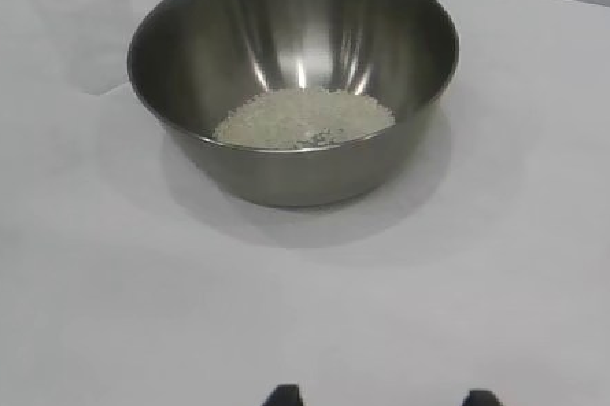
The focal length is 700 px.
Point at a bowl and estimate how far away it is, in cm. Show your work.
Pixel: (296, 176)
Opposite edges: (130, 82), (448, 82)
Apparent span = 448 - 130 = 318 px
Physical span ≈ 16.5 cm
Distance from the camera = focal length · physical span / apparent span = 700 · 16.5 / 318 = 36.3 cm
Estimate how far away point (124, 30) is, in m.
0.504
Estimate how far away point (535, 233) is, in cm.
39.4
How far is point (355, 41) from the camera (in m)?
0.451
